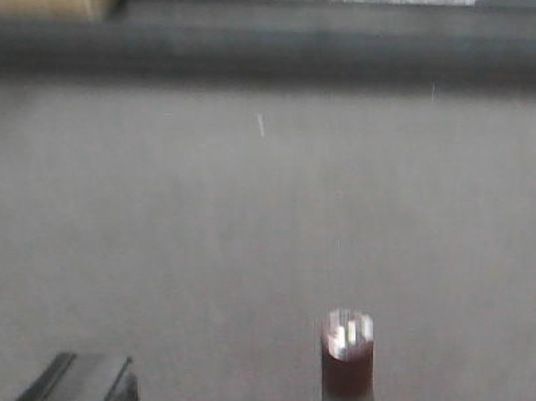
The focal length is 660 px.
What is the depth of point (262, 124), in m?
0.695
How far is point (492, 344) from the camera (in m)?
0.434
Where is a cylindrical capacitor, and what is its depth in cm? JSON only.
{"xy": [348, 330], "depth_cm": 37.8}
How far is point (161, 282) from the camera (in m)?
0.472
